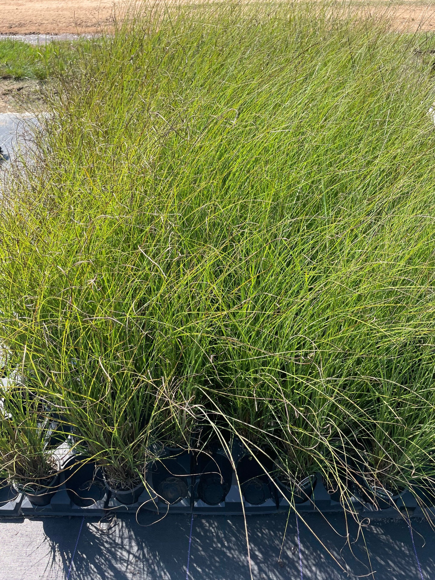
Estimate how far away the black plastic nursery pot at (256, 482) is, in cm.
141.7
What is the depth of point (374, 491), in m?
1.360
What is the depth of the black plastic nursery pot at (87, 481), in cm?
140.1
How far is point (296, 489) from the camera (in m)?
1.354
